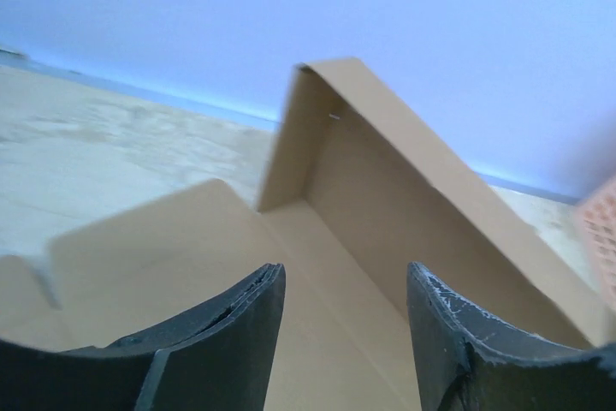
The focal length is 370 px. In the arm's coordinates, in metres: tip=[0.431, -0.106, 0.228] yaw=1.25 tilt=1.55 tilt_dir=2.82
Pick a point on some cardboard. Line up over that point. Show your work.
Cardboard: at (374, 203)
Where the gripper would land: (270, 402)
Gap right in the picture ≈ 0.059 m
Gap up in the picture ≈ 0.156 m
Picture right, in the arm's axes = (cos(yaw), sin(yaw)) = (cos(1.25), sin(1.25)) = (0.315, 0.949)
Picture up, in the arm's axes = (-sin(yaw), cos(yaw)) = (-0.949, 0.315)
Move = gap right × picture right + gap up × picture up = 0.059 × (0.315, 0.949) + 0.156 × (-0.949, 0.315) = (-0.129, 0.105) m
Goal = tip + move = (0.431, -0.106) + (-0.129, 0.105) = (0.302, -0.001) m
Distance to move = √((-0.129)² + 0.105²) = 0.166 m
Already lined up (within 0.02 m)? 0.166 ≥ 0.02, so no
